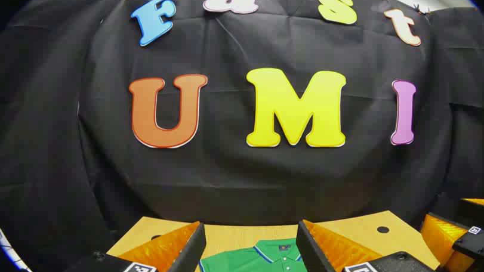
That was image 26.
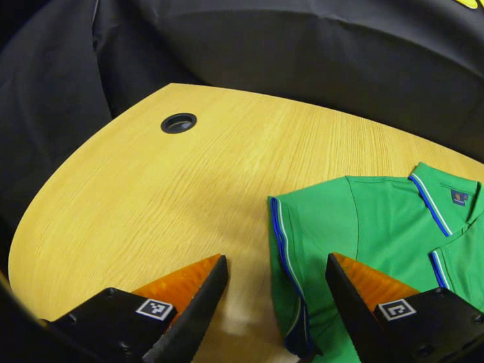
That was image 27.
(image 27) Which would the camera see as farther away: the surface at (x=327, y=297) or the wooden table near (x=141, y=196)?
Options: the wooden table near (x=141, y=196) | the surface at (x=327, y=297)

the wooden table near (x=141, y=196)

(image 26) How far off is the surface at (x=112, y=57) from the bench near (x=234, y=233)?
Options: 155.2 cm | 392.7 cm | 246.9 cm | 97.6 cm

97.6 cm

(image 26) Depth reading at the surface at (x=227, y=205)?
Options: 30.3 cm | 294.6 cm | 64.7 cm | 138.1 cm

64.7 cm

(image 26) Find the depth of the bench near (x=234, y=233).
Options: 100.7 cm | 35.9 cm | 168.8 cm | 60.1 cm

60.1 cm

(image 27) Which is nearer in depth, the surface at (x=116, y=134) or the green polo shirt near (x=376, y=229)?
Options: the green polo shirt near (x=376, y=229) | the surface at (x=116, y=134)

the green polo shirt near (x=376, y=229)

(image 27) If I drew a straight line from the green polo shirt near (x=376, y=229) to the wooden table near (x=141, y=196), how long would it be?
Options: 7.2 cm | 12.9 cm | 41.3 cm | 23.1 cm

23.1 cm

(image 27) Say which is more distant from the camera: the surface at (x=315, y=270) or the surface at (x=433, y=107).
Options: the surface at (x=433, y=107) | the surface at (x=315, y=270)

the surface at (x=433, y=107)

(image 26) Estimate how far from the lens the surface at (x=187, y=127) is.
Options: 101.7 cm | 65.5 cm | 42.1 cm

65.5 cm

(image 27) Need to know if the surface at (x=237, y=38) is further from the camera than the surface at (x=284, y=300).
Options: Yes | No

Yes

